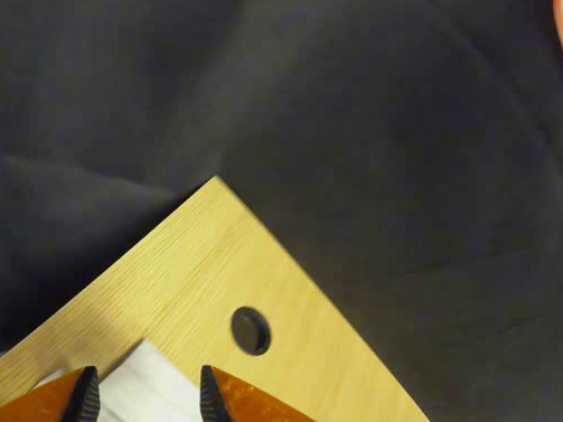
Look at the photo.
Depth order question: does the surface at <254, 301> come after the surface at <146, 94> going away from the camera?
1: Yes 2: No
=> 1: Yes
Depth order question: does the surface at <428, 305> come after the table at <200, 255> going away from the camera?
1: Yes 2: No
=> 1: Yes
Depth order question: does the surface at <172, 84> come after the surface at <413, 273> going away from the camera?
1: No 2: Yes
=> 1: No
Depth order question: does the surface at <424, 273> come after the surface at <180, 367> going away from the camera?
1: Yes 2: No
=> 1: Yes
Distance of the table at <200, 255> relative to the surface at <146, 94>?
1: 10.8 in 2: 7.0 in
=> 2: 7.0 in
